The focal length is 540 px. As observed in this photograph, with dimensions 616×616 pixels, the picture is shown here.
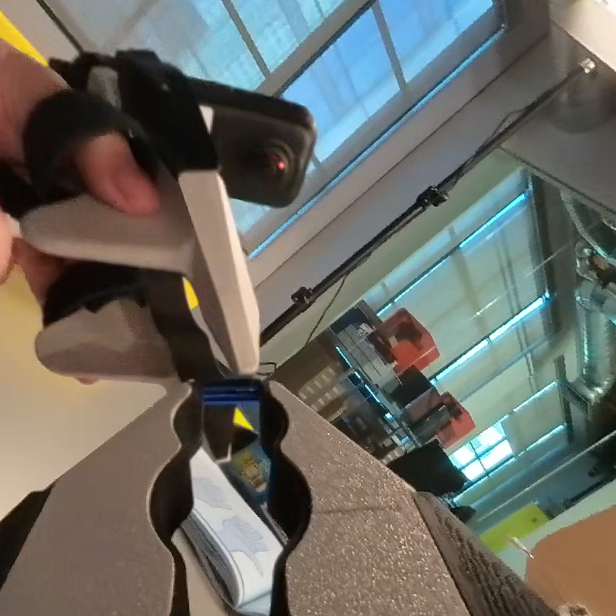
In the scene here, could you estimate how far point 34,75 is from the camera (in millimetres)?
189

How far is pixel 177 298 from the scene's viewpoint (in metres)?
0.209

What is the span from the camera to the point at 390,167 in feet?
13.439

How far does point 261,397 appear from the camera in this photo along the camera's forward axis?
0.127 metres

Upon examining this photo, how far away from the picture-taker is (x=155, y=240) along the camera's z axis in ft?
0.520
